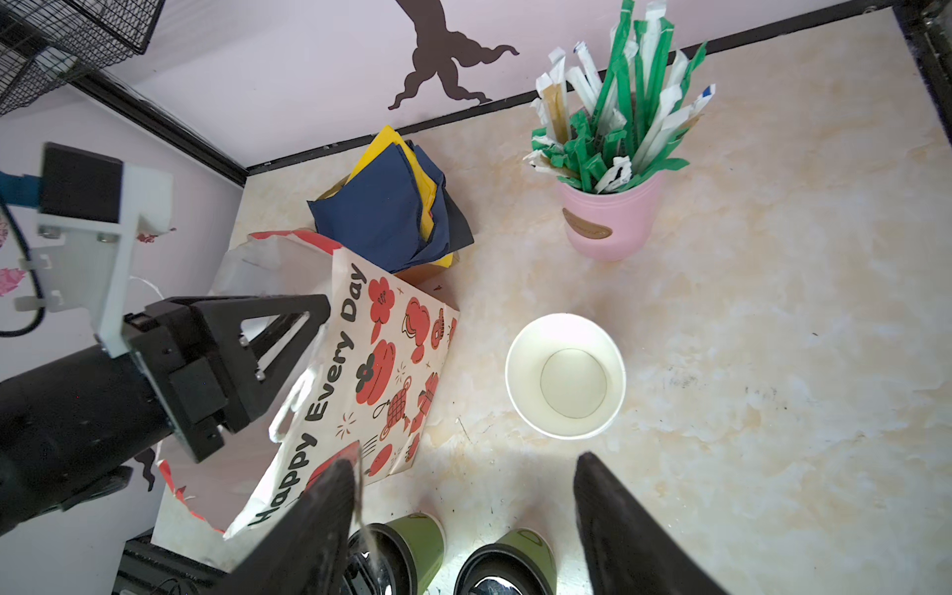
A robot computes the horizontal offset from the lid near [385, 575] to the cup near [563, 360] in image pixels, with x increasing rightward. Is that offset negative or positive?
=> positive
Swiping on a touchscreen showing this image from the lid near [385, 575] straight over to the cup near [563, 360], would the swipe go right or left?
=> right
